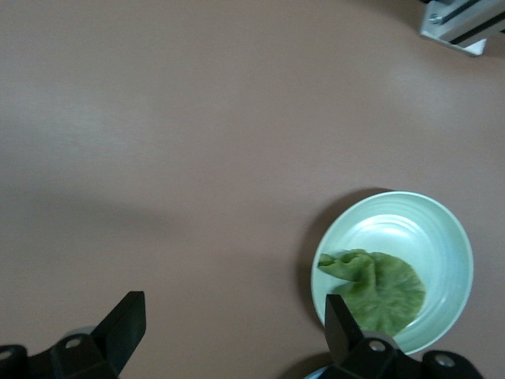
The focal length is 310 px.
[request] Which of the mint green plate at (442,222) and the dark green lettuce at (379,288) has the smaller distance to the fingertips?
[reply] The dark green lettuce is the nearer one.
